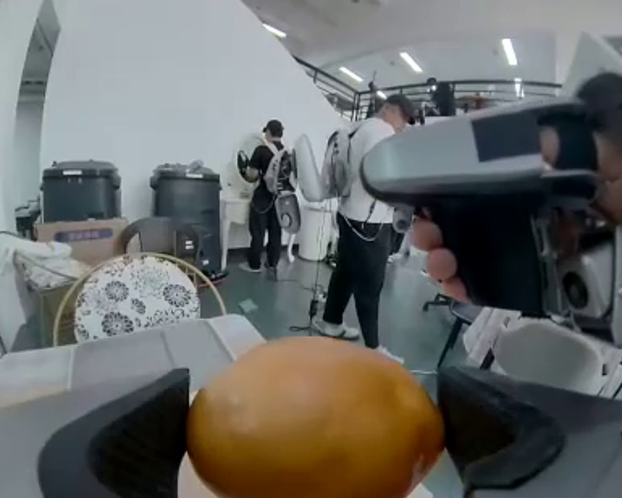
Work out how far the spot at (301, 125) is from the camera's viewpoint. Reply in plain English.
Answer: The camera sees the spot at (301, 125) at a depth of 3.14 m.
Which sits further from the lens, the point at (315, 432) or the spot at (109, 143)? Reply in plain English.
Answer: Of the spot at (109, 143) and the point at (315, 432), the one farther from the camera is the spot at (109, 143).
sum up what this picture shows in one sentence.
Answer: a close-up of a gripper with an orange-brown rounded object in its jaws, in a workspace with people and equipment in the background.
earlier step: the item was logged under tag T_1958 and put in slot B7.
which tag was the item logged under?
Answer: T_1958
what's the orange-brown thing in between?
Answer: the two dark gripper jaws
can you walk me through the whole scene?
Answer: a gripper is holding a smooth orange-brown, rounded object up close to the camera. behind it is a big white-walled room with a grey-green floor, where two people in dark caps and backpacks are standing, with dark lidded bins along the wall. a hand gripping a grey and black device shows on the right.
Is the spot at (357, 34) or is the spot at (181, 101) the farther one from the camera? Reply in plain English.
Answer: Between the spot at (181, 101) and the spot at (357, 34), the one that lies farther from the camera is the spot at (357, 34).
